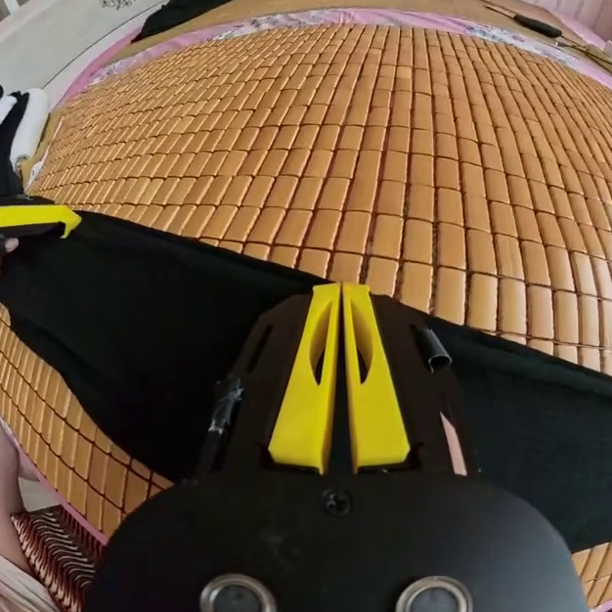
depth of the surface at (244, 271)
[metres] 0.216 metres
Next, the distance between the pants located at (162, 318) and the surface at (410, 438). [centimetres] 21.5 centimetres
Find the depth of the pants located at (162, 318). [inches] 8.5 inches
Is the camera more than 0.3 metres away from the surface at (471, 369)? no
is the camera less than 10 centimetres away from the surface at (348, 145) no
